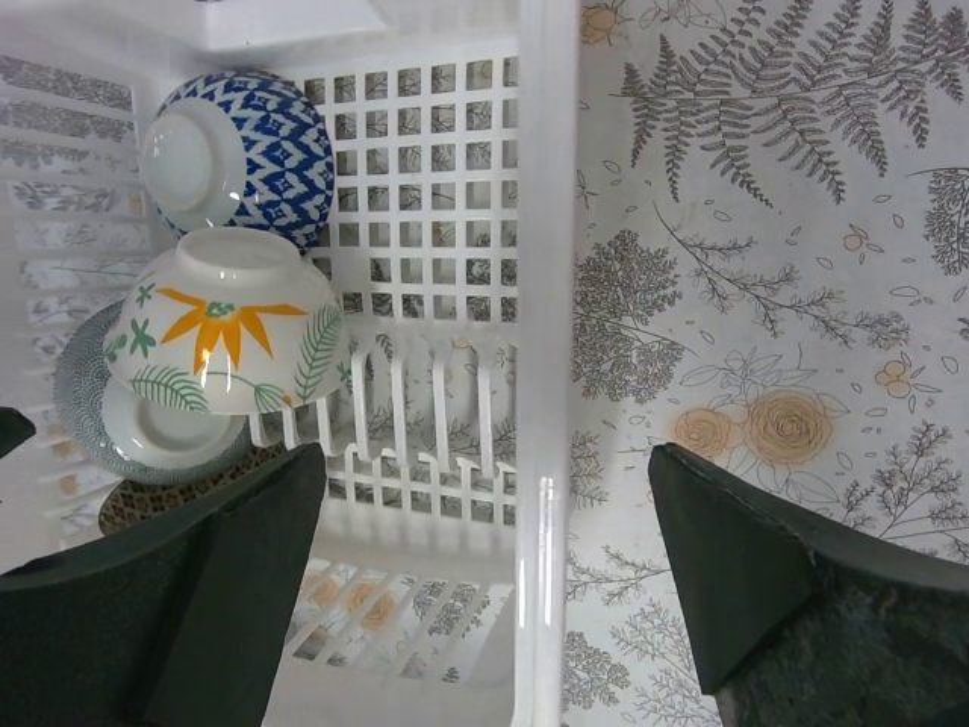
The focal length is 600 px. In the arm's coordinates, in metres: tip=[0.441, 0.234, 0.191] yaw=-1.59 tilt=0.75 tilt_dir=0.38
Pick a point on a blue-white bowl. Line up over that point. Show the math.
Blue-white bowl: pixel (82, 377)
Where the gripper would land: (528, 410)
Offset right in the image ≈ -0.250 m
Offset up in the image ≈ -0.015 m (measured parallel to the ground, though from here the point appears above the landing spot)
Image right, in the arm's axes = (cos(yaw), sin(yaw)) = (cos(-1.59), sin(-1.59)) = (-0.019, -1.000)
Image up, in the arm's axes = (-sin(yaw), cos(yaw)) = (1.000, -0.019)
Move = offset right × image right + offset up × image up = -0.250 × (-0.019, -1.000) + (-0.015) × (1.000, -0.019) = (-0.010, 0.250) m
New position = tip + move = (0.441, 0.234) + (-0.010, 0.250) = (0.431, 0.484) m
Length of the move = √((-0.010)² + 0.250²) = 0.250 m
Already lined up (within 0.02 m)? 0.250 ≥ 0.02, so no
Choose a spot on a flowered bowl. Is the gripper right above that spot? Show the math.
Flowered bowl: pixel (230, 324)
Where the gripper would land: (528, 410)
Offset right in the image ≈ -0.144 m
Offset up in the image ≈ 0.017 m
Image right, in the arm's axes = (cos(yaw), sin(yaw)) = (cos(-1.59), sin(-1.59)) = (-0.019, -1.000)
Image up, in the arm's axes = (-sin(yaw), cos(yaw)) = (1.000, -0.019)
Move = offset right × image right + offset up × image up = -0.144 × (-0.019, -1.000) + 0.017 × (1.000, -0.019) = (0.020, 0.144) m
New position = tip + move = (0.441, 0.234) + (0.020, 0.144) = (0.461, 0.378) m
Length of the move = √(0.020² + 0.144²) = 0.145 m
Lined up (within 0.02 m)? 0.145 ≥ 0.02, so no
